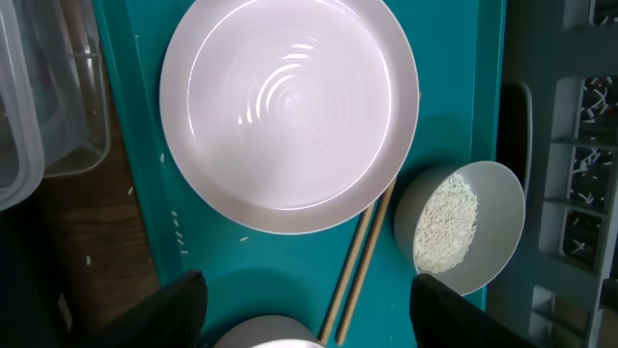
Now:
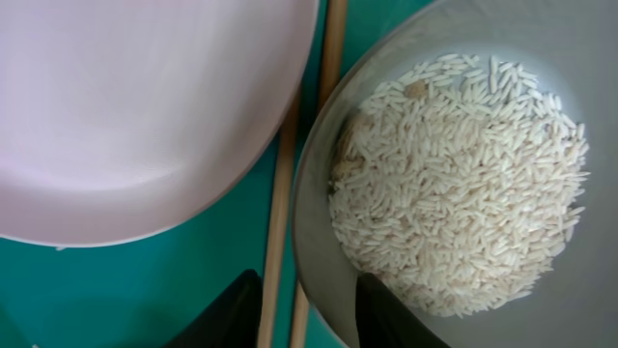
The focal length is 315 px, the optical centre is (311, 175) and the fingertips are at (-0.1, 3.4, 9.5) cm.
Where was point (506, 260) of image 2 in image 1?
[456, 247]
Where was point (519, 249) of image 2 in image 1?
[459, 243]
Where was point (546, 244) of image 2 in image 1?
[466, 240]
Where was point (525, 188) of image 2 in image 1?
[461, 219]
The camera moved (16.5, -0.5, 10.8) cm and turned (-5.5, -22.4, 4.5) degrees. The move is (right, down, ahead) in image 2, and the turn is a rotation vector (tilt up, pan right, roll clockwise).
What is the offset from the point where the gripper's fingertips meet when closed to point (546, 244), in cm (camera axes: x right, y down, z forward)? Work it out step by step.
Match in image 1: (466, 240)
Lens distortion: small
With the camera's turn undone = (466, 240) rotated by (5.5, 22.4, -4.5) degrees = (669, 204)
Shift in x = 669 - 546 = 123 px
Pixels from centre = 669 - 311 = 358 px
Depth = (focal length * move right - pixels from centre * move ahead) / shift = (315 * 16.5 - 358 * 10.8) / 123 = (5197.5 - 3866.4) / 123 = 1331.1 / 123 = 10.8 cm
Right of the camera = (x - centre x) * depth / focal length = (546 - 311) * 10.8 / 315 = 8.1 cm
Down from the camera = (y - centre y) * depth / focal length = (244 - 175) * 10.8 / 315 = 2.4 cm
From the fingertips = (right, down, depth) - fingertips = (8.1, 2.4, 10.8) - (-0.1, 3.4, 9.5) = (8.2, -1.0, 1.3) cm
Between the fingers? no
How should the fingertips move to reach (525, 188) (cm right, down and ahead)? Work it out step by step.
Match in image 1: (461, 219)
Lens distortion: small
With the camera's turn undone = (461, 219) rotated by (5.5, 22.4, -4.5) degrees = (660, 176)
Shift in x = 660 - 525 = 135 px
Pixels from centre = 660 - 311 = 349 px
Depth = (focal length * move right - pixels from centre * move ahead) / shift = (315 * 16.5 - 349 * 10.8) / 135 = (5197.5 - 3769.2) / 135 = 1428.3 / 135 = 10.6 cm
Right of the camera = (x - centre x) * depth / focal length = (525 - 311) * 10.6 / 315 = 7.2 cm
Down from the camera = (y - centre y) * depth / focal length = (188 - 175) * 10.6 / 315 = 0.4 cm
From the fingertips = (right, down, depth) - fingertips = (7.2, 0.4, 10.6) - (-0.1, 3.4, 9.5) = (7.3, -3.0, 1.1) cm
Between the fingers? no
